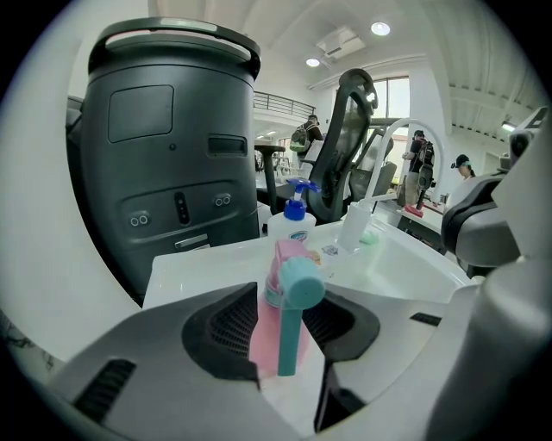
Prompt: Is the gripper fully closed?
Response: No, its fingers are apart, with a bottle between them.

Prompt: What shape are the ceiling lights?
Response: Round

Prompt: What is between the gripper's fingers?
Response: A pink and teal spray bottle

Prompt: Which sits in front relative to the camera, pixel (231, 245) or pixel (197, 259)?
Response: pixel (197, 259)

